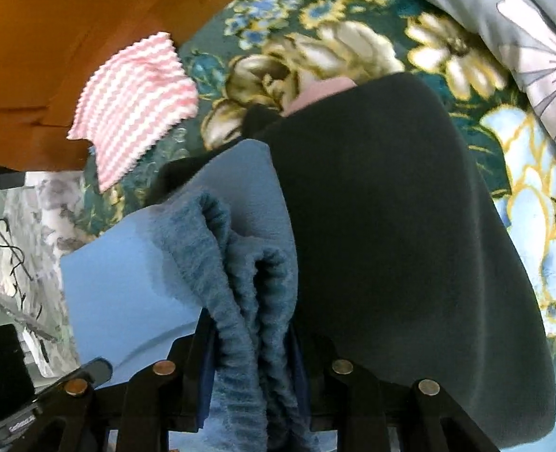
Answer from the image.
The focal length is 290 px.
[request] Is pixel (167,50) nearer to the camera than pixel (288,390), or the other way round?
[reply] Looks like pixel (288,390).
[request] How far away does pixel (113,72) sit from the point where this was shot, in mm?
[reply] The depth is 265 mm.
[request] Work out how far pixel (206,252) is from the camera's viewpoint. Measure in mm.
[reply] Depth: 96 mm.
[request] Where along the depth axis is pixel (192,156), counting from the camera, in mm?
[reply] 276 mm or so.
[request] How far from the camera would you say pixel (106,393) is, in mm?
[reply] 63 mm or so.
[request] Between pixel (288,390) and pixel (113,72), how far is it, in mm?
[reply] approx 351 mm
